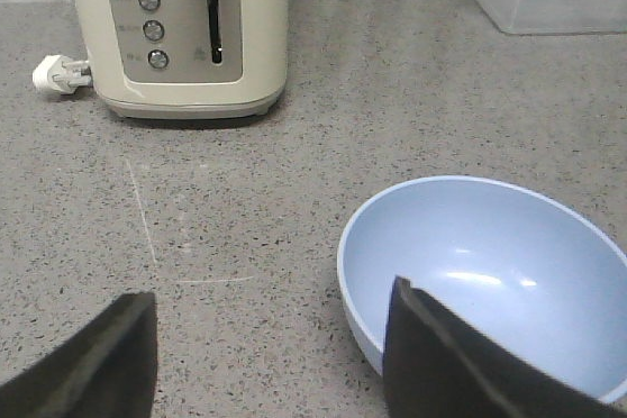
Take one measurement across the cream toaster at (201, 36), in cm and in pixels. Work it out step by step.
Actual span ~ 14.0 cm
Edges: (83, 36), (287, 36)
Span in the image = 287 - 83 = 204 px
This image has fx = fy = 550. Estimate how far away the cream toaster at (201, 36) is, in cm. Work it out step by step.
Distance = focal length * actual span / span in the image = 550 * 14.0 / 204 = 37.7 cm
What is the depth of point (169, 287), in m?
0.311
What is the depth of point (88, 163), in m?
0.394
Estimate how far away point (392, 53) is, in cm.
51.2
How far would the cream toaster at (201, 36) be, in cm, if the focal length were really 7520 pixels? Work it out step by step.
Distance = focal length * actual span / span in the image = 7520 * 14.0 / 204 = 516.1 cm
